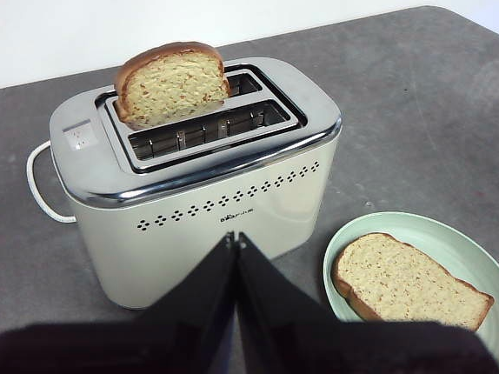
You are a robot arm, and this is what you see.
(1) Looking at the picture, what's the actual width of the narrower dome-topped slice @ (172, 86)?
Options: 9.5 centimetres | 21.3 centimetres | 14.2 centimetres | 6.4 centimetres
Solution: 6.4 centimetres
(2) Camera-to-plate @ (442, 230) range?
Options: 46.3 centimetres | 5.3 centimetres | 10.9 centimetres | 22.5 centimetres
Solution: 46.3 centimetres
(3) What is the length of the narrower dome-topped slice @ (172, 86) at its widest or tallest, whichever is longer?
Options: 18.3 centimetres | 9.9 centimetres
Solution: 9.9 centimetres
